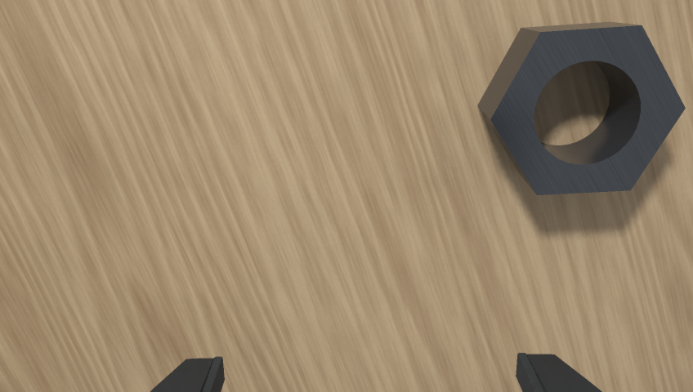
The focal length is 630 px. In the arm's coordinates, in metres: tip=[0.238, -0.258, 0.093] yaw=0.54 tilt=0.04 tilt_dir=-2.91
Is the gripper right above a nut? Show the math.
Nut: at (622, 125)
Going straight down, the gripper lands at: (371, 256)
Gap right in the picture ≈ 0.062 m
Gap up in the picture ≈ 0.040 m
Picture right, in the arm's axes = (cos(yaw), sin(yaw)) = (cos(0.54), sin(0.54)) = (0.858, 0.514)
Picture up, in the arm's axes = (-sin(yaw), cos(yaw)) = (-0.514, 0.858)
Move = gap right × picture right + gap up × picture up = 0.062 × (0.858, 0.514) + 0.040 × (-0.514, 0.858) = (0.033, 0.066) m
Goal = tip + move = (0.238, -0.258) + (0.033, 0.066) = (0.271, -0.192) m
Distance to move = √(0.033² + 0.066²) = 0.074 m
Lined up (within 0.02 m)? 0.074 ≥ 0.02, so no
